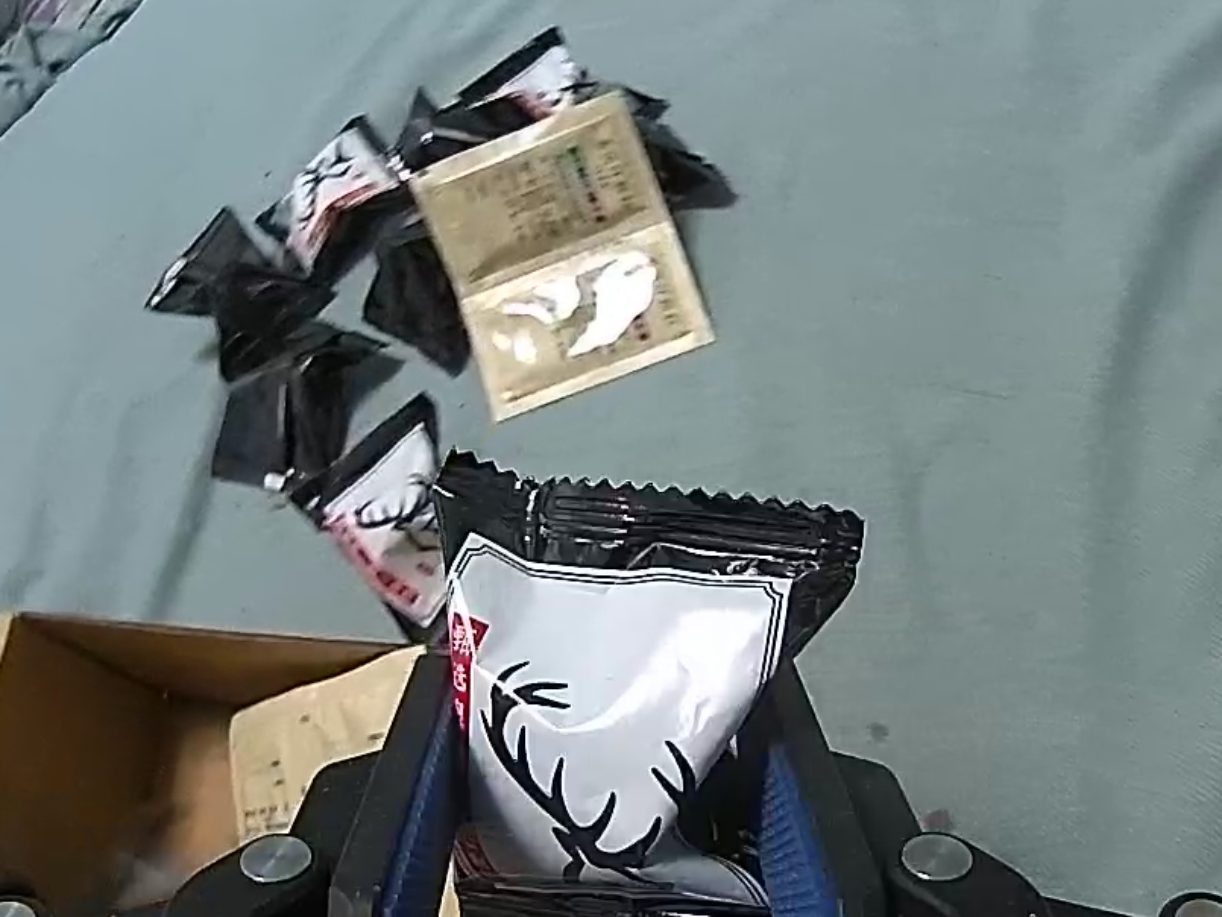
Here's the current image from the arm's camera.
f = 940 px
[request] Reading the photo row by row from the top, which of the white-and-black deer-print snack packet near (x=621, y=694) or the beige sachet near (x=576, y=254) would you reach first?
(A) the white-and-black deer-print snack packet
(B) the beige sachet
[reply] B
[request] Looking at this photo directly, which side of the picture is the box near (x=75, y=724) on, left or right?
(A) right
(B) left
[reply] B
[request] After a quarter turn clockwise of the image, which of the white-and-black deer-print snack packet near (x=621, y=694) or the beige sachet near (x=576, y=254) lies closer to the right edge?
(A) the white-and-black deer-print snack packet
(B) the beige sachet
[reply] B
